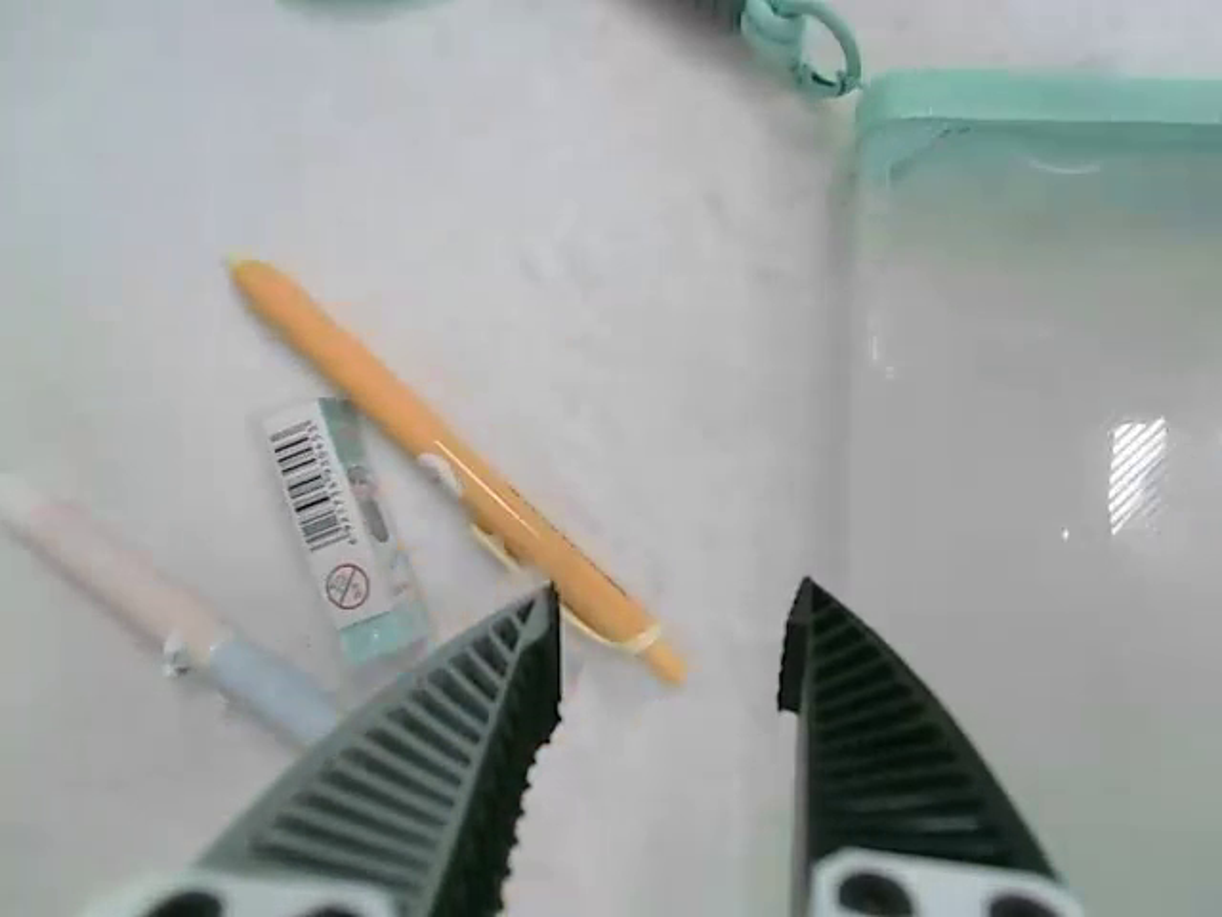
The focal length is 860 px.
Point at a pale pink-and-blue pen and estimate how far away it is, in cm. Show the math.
Location: (144, 593)
Edges: (139, 639), (179, 583)
Span in pixels = sqrt((179 - 139)^2 + (639 - 583)^2) = 69 px
Real span: about 1.8 cm
Depth = focal length * real span / span in pixels = 860 * 1.8 / 69 = 22.4 cm
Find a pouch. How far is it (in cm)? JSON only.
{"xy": [1033, 383], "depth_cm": 18.2}
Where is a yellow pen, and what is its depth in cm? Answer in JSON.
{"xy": [449, 470], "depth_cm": 20.0}
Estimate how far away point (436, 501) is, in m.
0.205
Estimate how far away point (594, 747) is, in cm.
19.9
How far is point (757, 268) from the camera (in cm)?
19.0
